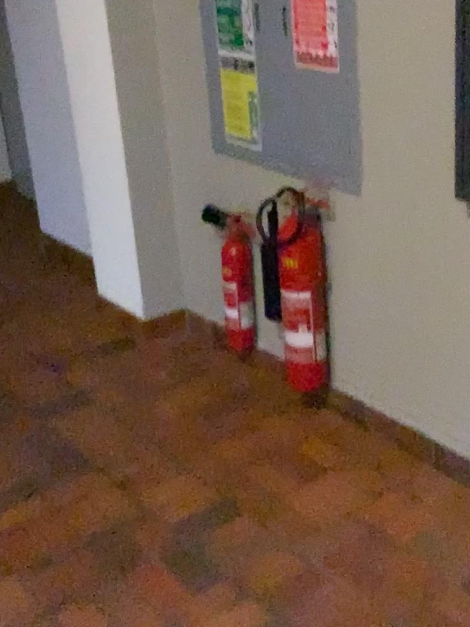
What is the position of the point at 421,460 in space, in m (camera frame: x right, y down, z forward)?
(0.56, 0.44, 3.11)

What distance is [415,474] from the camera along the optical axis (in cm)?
305

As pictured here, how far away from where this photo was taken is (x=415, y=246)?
289cm

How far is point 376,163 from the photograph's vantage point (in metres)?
2.93

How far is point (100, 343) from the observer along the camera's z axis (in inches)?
161

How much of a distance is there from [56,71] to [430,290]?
2266 millimetres

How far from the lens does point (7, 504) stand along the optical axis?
311cm

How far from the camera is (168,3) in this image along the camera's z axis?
3620mm

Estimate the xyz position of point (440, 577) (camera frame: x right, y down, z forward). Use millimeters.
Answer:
(518, 664, 2627)

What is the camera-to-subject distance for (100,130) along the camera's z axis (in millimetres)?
3911

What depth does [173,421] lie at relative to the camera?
3.48 metres

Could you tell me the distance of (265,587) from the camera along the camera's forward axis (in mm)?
2664

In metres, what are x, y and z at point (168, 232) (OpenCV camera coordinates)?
(-0.25, -0.31, 3.99)
